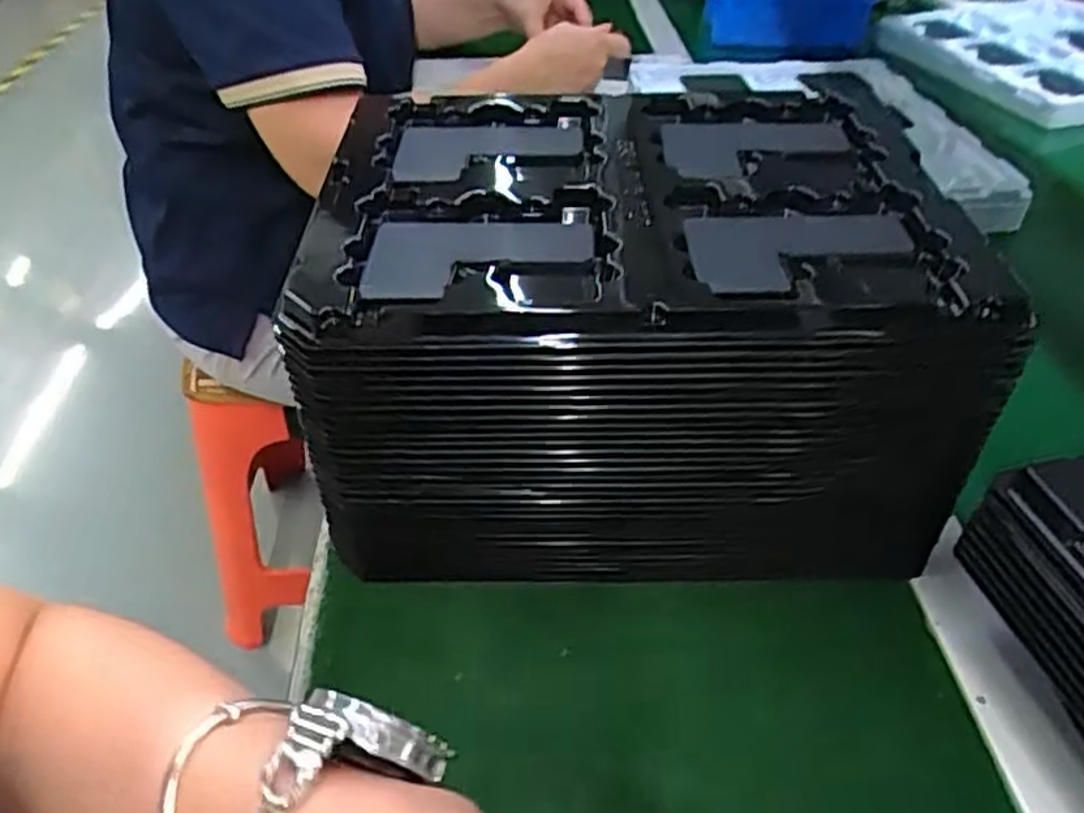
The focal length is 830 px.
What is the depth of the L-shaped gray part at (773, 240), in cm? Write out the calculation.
Endpoints: (689, 257), (914, 248)
Real span ≈ 9.5 cm
Apparent span = √((914 − 689)² + (257 − 248)²) = 225 px
Depth = focal length × real span / apparent span = 830 × 9.5 / 225 = 35.0 cm
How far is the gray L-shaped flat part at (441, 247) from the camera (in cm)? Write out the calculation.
Endpoints: (367, 258), (593, 258)
Real span ≈ 9.7 cm
Apparent span = 593 − 367 = 226 px
Depth = focal length × real span / apparent span = 830 × 9.7 / 226 = 35.6 cm
